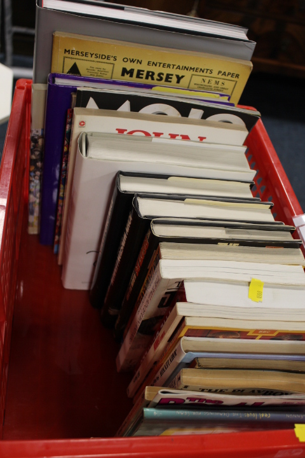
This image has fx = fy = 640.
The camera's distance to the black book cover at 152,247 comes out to 609 millimetres.
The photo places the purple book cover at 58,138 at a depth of 715 millimetres.
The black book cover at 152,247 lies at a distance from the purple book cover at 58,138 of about 191 millimetres.
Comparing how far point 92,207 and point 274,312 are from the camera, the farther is point 92,207.
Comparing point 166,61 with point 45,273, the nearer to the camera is point 166,61.
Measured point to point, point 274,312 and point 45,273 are 351 millimetres apart.
